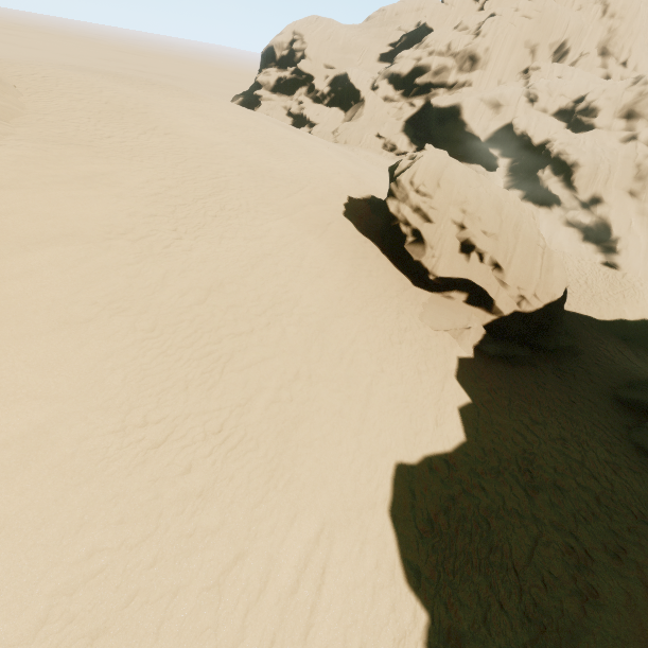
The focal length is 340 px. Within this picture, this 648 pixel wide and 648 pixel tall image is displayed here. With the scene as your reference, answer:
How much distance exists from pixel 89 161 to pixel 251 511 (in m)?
12.2

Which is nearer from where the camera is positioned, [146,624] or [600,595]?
[146,624]

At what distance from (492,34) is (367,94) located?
1614 centimetres

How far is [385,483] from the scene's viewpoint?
7.80m

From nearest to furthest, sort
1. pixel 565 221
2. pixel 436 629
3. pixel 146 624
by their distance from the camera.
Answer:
pixel 146 624 → pixel 436 629 → pixel 565 221

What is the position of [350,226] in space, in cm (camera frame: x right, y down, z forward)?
(129, -476, 1654)

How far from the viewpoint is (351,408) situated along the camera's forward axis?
872 centimetres

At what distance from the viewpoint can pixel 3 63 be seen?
17566mm

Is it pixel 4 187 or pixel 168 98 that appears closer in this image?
pixel 4 187

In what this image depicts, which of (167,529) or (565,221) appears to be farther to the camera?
(565,221)

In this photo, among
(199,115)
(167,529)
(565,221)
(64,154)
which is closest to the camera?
(167,529)

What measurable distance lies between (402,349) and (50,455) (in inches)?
364

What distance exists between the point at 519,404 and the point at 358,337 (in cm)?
621

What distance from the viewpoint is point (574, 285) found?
73.4ft

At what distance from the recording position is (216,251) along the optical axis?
1061 cm

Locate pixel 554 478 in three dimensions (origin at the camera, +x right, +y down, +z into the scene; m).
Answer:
(6.44, 4.34, 9.62)

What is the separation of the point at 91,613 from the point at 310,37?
2867 inches

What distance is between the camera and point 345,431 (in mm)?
8209

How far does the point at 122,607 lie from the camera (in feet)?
16.0

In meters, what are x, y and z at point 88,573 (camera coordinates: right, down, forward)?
(-3.47, 3.67, 4.96)

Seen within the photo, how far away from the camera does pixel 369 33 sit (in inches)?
2320

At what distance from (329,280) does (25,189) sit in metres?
9.01

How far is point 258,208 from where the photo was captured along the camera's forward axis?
13.4 m
